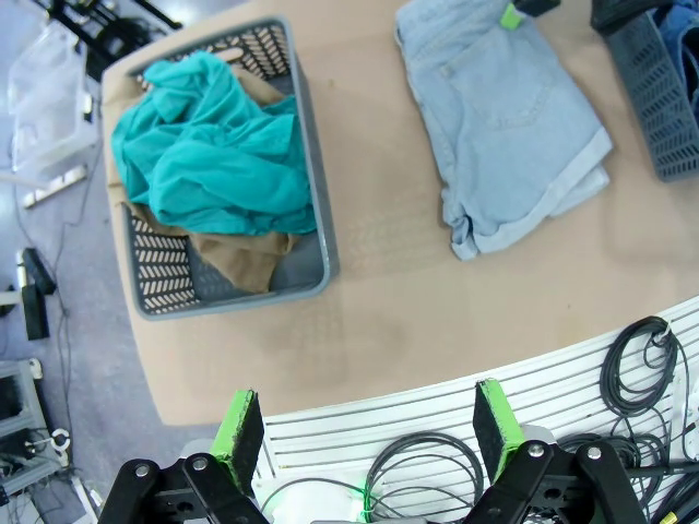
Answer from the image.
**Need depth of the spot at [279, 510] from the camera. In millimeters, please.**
About 644 mm.

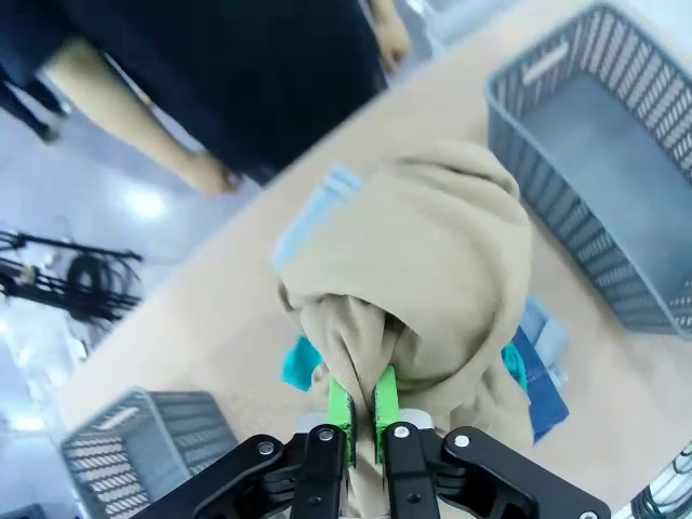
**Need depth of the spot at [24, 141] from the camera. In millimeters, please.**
About 2180 mm.

